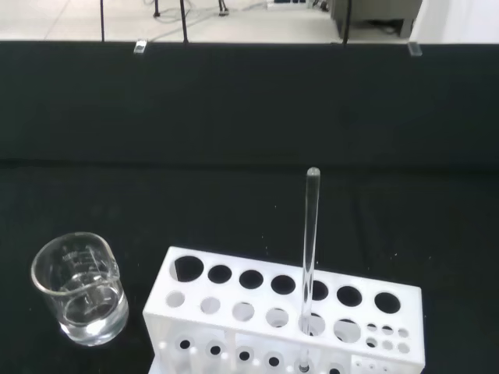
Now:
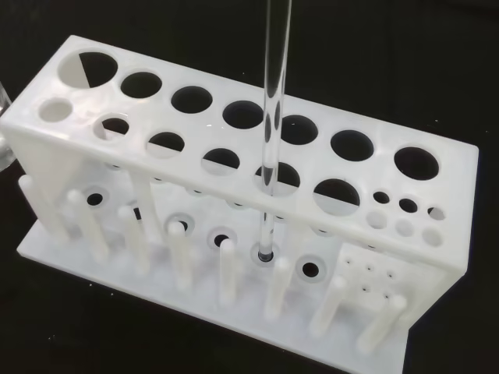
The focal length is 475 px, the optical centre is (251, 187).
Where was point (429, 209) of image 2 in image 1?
[399, 331]
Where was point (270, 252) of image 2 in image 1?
[307, 365]
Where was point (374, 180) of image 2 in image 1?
[366, 317]
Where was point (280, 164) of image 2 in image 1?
[311, 314]
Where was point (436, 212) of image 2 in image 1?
[403, 332]
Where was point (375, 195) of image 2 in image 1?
[368, 326]
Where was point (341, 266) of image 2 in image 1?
[353, 368]
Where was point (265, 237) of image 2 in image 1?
[303, 356]
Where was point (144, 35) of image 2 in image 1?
[190, 217]
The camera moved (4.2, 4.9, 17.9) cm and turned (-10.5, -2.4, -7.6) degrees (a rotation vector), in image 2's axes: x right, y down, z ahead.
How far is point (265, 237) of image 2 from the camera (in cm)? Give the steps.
Match in image 1: (303, 356)
Lens distortion: small
Without the rotation = (303, 356) rotated by (10.5, 2.4, 7.6) degrees = (304, 270)
Disparity in x = 304 − 265 = 39 px
Pixels from centre = 304 − 251 = 53 px
Depth = (focal length × move right − pixels from centre × move ahead) / disparity = (475 × 4.2 − 53 × 17.9) / 39 = (1995 − 948.7) / 39 = 1046.3 / 39 = 26.8 cm
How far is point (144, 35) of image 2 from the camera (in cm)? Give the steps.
Match in image 1: (190, 217)
Lens distortion: small
Without the rotation = (190, 217) rotated by (10.5, 2.4, 7.6) degrees = (212, 123)
Disparity in y = 123 − 35 = 88 px
Pixels from centre = 123 − 187 = -64 px
Depth = (focal length × move down − pixels from centre × move ahead) / disparity = (475 × 4.9 − (-64) × 17.9) / 88 = (2327.5 − (-1145.6)) / 88 = 3473.1 / 88 = 39.5 cm
